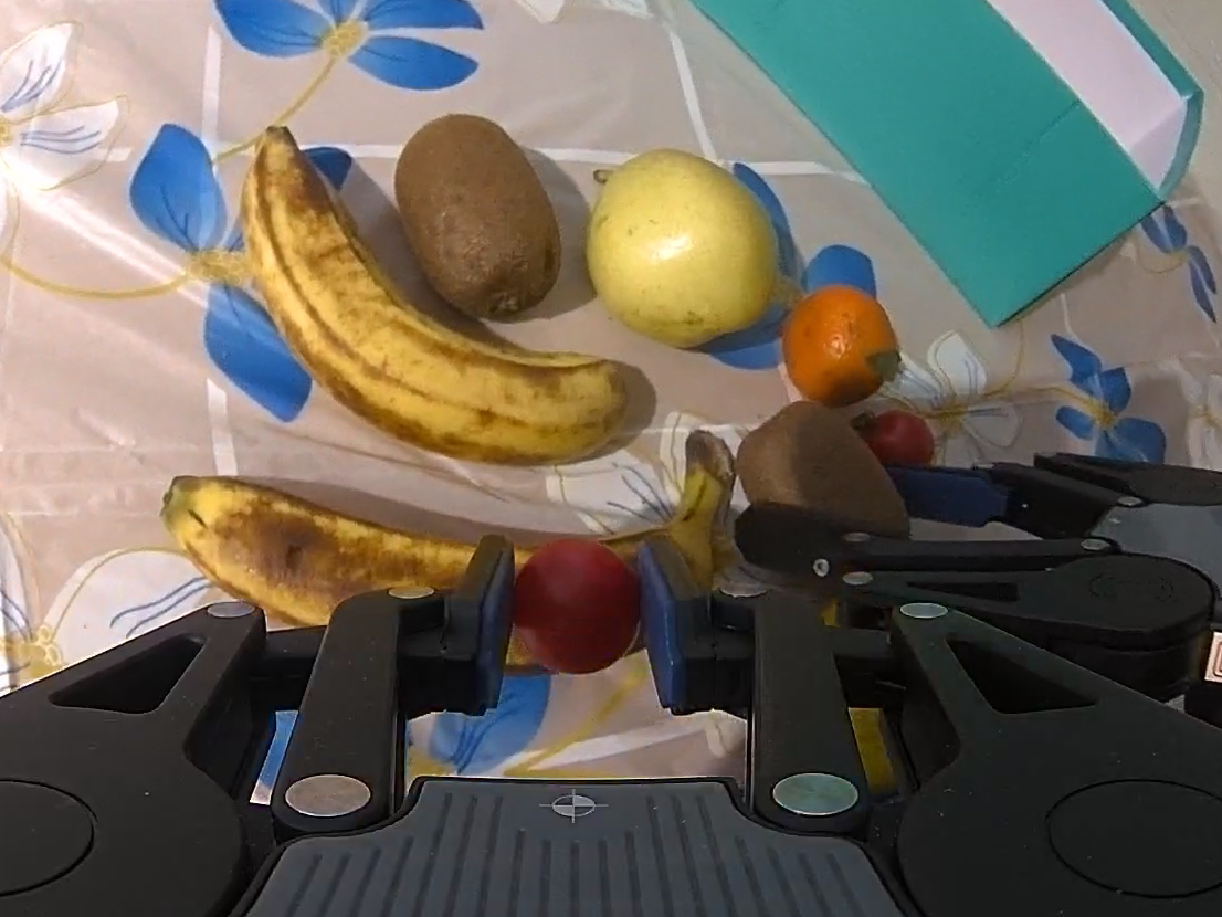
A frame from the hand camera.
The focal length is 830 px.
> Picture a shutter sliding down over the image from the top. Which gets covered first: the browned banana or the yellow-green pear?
the yellow-green pear
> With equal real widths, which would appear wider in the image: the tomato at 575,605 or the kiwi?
the tomato
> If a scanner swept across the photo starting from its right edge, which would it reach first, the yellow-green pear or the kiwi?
the yellow-green pear
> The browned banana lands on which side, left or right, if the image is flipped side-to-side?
right
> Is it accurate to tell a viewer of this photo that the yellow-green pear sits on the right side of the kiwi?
yes
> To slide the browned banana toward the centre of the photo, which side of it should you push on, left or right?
left
